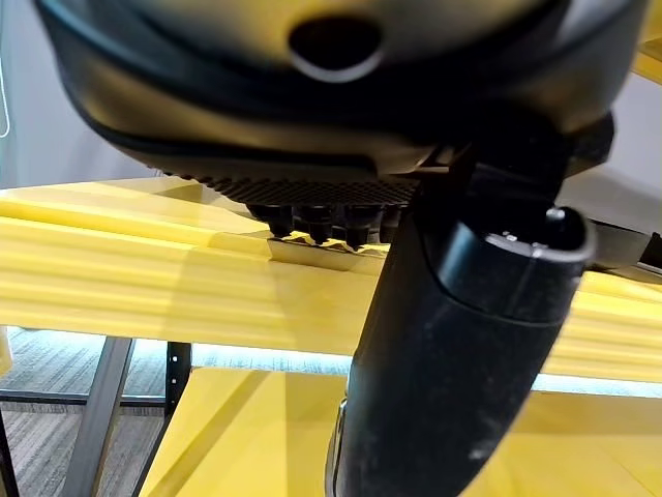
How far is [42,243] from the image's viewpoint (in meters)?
0.113

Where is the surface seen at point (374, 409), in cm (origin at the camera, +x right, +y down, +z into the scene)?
(0.7, 3.7, 7.9)

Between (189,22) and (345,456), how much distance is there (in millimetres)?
100

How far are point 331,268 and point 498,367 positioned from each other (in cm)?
7.0

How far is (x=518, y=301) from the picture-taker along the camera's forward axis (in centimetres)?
5.9

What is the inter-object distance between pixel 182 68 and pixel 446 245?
0.052 m

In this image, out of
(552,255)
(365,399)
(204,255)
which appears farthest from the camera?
(204,255)

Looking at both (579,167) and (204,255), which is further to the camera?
(204,255)

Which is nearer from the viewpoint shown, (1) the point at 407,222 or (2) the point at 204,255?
(1) the point at 407,222

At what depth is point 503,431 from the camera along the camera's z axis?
0.227 ft

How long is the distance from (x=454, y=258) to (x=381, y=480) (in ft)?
0.203

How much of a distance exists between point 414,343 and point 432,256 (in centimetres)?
2.0

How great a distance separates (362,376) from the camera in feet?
0.273

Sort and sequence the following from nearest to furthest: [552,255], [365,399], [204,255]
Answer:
[552,255] < [365,399] < [204,255]

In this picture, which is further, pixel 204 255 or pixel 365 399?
pixel 204 255

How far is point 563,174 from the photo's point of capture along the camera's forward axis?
5.7 centimetres

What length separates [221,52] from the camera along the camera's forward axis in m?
0.044

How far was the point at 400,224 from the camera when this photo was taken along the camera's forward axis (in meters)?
0.074

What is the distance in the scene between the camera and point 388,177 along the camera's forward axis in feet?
0.216

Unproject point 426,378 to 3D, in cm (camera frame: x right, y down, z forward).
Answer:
(1.8, 2.6, 6.9)

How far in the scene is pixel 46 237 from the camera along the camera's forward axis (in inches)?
4.43

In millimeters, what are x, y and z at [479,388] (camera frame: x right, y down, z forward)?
(28, 27, 66)

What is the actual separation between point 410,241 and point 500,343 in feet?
0.089
